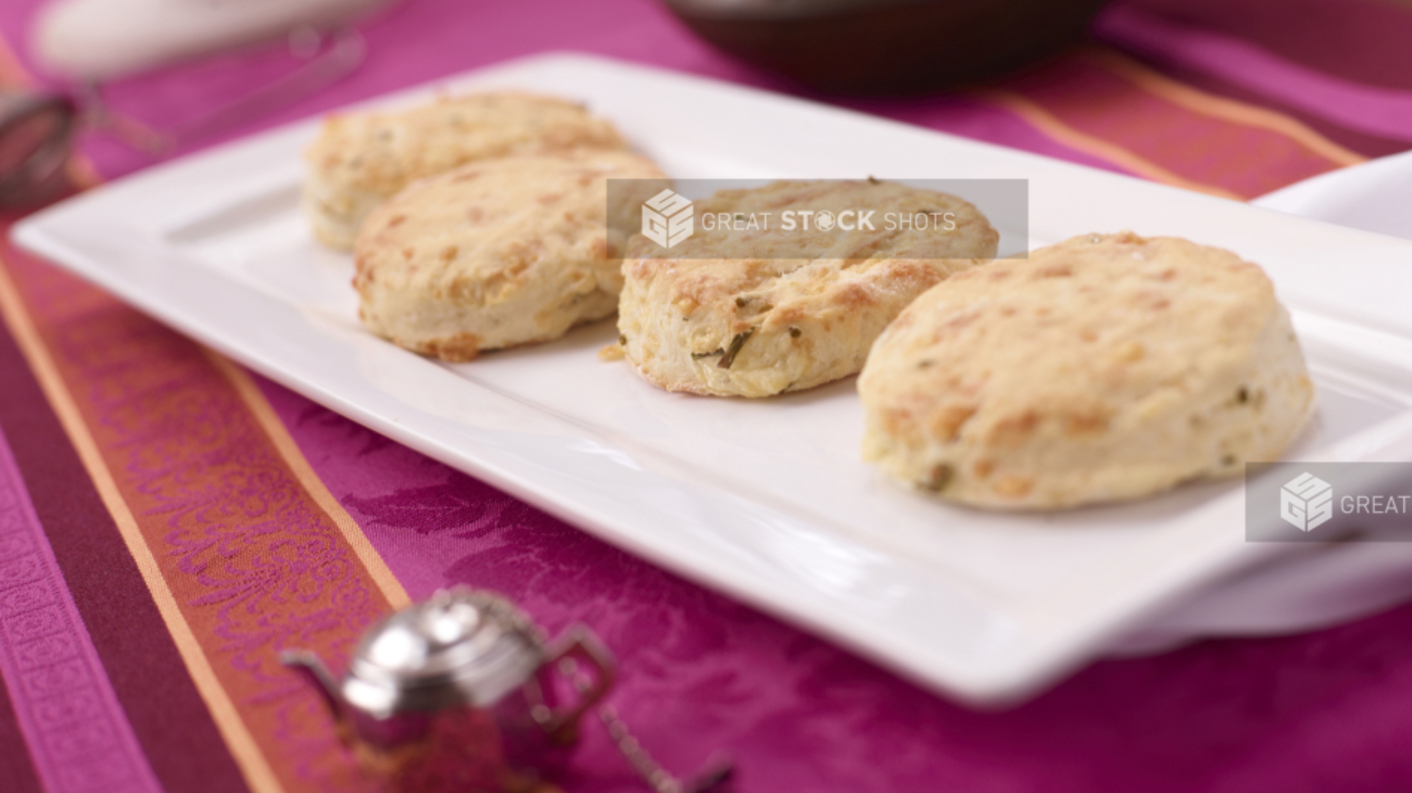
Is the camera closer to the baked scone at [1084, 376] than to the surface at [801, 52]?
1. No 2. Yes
2
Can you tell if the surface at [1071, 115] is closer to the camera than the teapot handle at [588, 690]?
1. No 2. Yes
1
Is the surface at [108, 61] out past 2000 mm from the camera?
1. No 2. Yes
1
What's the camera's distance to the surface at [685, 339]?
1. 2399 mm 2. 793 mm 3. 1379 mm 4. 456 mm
4
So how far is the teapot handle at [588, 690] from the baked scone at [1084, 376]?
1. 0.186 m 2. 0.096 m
2
